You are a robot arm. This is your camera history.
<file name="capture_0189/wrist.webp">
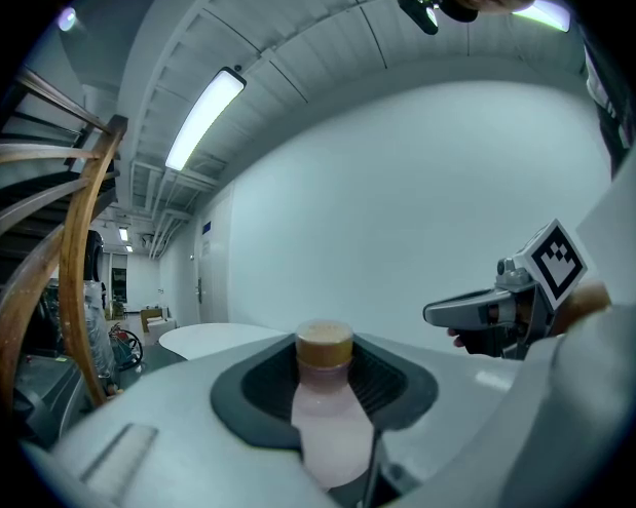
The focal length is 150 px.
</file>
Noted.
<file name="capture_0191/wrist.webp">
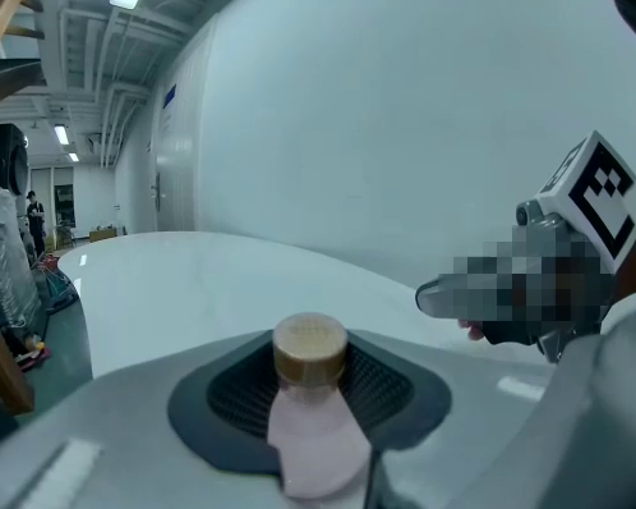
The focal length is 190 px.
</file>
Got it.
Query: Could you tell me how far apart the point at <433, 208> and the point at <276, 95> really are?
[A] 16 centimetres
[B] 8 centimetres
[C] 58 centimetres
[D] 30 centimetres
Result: [C] 58 centimetres
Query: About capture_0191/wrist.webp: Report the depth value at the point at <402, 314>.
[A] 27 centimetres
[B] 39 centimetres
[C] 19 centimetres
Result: [A] 27 centimetres
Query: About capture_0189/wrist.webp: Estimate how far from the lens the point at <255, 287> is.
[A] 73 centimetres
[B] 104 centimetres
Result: [B] 104 centimetres
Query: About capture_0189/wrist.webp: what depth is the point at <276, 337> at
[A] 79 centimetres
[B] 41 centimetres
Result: [A] 79 centimetres
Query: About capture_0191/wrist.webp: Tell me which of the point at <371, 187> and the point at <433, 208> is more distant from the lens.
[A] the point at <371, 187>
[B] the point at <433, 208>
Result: [A] the point at <371, 187>
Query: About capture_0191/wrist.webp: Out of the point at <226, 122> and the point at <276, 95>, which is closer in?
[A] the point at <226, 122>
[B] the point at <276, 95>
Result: [B] the point at <276, 95>
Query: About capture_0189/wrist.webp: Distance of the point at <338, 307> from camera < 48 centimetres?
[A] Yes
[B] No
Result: [B] No
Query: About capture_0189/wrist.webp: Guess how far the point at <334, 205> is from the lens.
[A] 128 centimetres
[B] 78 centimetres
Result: [B] 78 centimetres
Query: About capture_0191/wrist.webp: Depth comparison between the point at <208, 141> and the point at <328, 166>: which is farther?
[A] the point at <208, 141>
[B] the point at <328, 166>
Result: [A] the point at <208, 141>
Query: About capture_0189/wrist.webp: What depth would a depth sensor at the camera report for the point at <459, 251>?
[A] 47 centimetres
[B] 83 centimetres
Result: [A] 47 centimetres
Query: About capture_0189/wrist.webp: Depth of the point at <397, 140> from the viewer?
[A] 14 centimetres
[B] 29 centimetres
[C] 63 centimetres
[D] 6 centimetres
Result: [C] 63 centimetres
